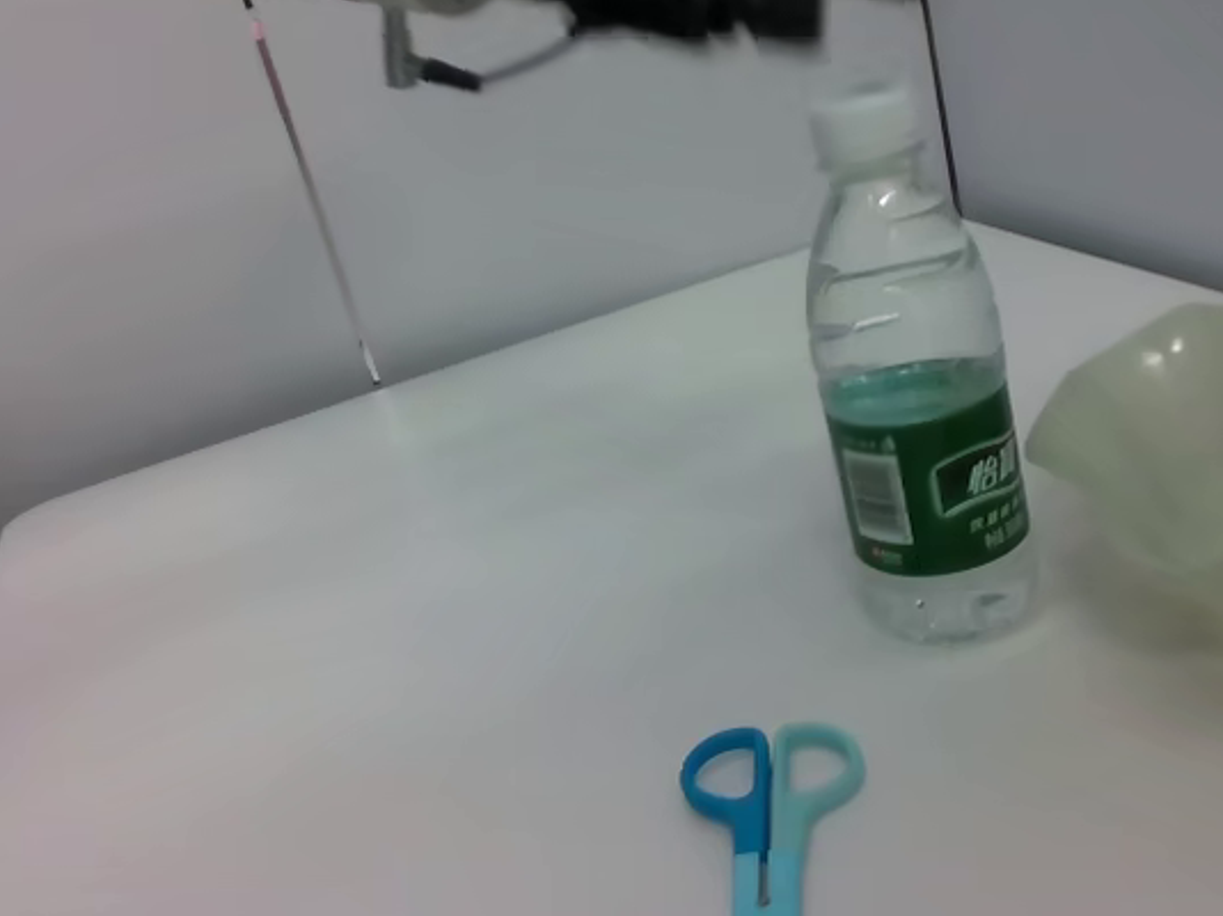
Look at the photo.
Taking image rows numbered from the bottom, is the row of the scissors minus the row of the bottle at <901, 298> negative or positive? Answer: Negative.
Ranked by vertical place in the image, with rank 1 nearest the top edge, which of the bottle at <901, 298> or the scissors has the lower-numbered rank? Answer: The bottle.
